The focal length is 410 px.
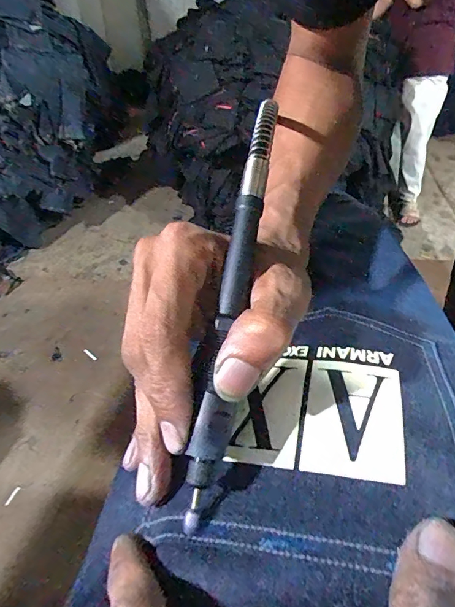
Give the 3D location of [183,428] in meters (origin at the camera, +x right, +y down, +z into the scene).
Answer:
(-0.017, 0.049, 0.174)

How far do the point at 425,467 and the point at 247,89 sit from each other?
6.167 feet

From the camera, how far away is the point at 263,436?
0.200 meters

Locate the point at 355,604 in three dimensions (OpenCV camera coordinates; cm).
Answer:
(4.3, 9.9, 14.5)

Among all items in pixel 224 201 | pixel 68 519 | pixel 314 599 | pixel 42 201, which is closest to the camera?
pixel 314 599

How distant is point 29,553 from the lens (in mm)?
1084

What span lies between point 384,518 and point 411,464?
0.025 meters

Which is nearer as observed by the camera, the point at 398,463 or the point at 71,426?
the point at 398,463

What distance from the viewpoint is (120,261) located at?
2.122 meters

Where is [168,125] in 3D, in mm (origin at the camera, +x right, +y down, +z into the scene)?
(-295, -900, 2029)

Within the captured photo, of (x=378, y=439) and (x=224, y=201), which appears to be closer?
(x=378, y=439)

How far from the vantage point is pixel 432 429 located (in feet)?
0.601

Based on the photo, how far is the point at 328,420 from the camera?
0.196 metres

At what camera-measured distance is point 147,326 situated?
0.566 feet

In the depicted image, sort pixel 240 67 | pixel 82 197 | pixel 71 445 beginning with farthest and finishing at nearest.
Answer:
pixel 82 197
pixel 240 67
pixel 71 445

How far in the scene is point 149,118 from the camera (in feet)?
6.732

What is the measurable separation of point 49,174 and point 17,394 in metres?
1.116

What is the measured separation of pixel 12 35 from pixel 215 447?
2.434m

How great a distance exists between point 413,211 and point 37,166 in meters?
1.971

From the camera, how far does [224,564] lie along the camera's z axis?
16.5 cm

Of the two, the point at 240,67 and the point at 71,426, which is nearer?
the point at 71,426

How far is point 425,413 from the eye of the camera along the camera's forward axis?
0.622 feet

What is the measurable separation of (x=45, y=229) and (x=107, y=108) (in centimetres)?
86.2
